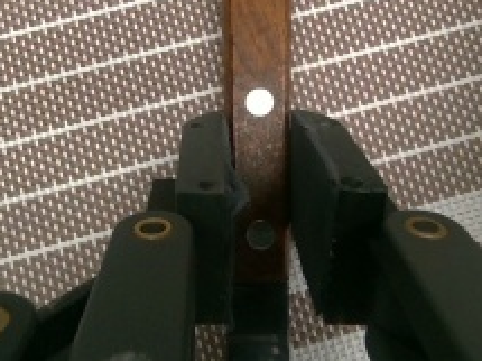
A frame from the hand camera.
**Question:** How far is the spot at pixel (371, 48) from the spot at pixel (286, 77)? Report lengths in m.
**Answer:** Roughly 0.03 metres.

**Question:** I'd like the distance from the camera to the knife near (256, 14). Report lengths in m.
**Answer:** Roughly 0.09 metres.

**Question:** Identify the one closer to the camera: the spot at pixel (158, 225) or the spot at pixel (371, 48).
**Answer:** The spot at pixel (158, 225).

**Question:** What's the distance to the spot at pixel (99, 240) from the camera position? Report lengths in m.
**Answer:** Roughly 0.11 metres.

